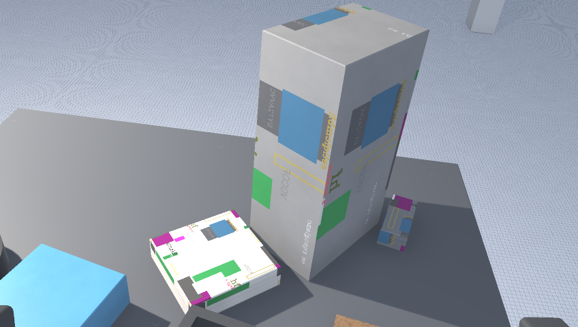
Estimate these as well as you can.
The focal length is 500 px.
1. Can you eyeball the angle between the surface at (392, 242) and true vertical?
0°
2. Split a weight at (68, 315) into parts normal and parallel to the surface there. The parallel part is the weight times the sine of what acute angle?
0°
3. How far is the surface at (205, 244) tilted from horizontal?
0°
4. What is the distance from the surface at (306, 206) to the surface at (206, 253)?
10.2 cm
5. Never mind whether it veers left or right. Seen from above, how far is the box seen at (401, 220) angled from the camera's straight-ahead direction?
17°
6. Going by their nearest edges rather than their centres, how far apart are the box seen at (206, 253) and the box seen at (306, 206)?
0.7 cm
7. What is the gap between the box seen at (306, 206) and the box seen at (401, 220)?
0.5 cm
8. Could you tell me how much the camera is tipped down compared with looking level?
36°
